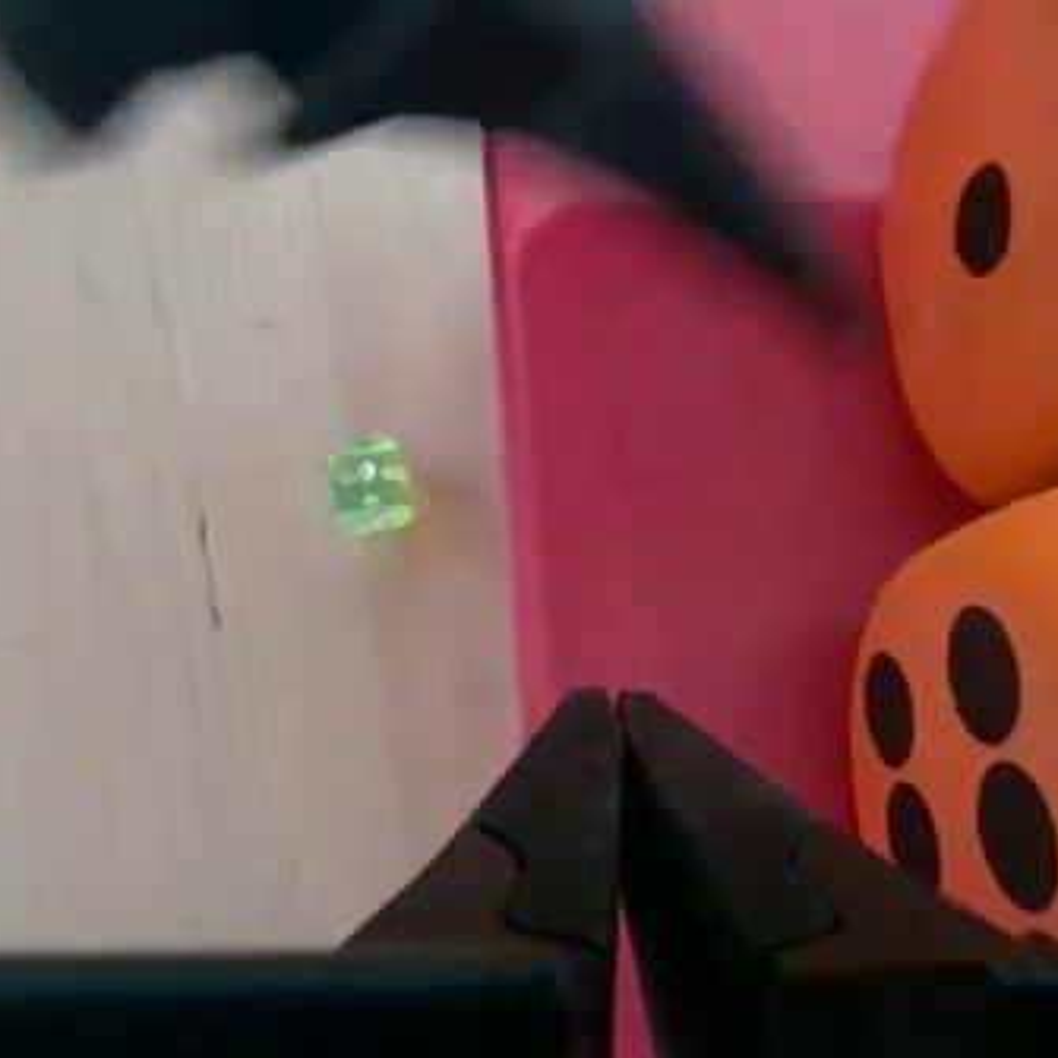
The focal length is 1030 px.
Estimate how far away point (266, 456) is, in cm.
18.6
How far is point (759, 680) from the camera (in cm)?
17.8
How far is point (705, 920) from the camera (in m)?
0.070
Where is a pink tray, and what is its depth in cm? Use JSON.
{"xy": [731, 491], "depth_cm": 18.8}
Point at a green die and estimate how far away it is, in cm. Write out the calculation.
Location: (374, 500)
Edges: (360, 437), (378, 530)
Size in the image = sqrt((378 - 360)^2 + (530 - 437)^2) = 95 px
Actual size ≈ 1.7 cm
Depth = focal length * actual size / size in the image = 1030 * 1.7 / 95 = 18.4 cm
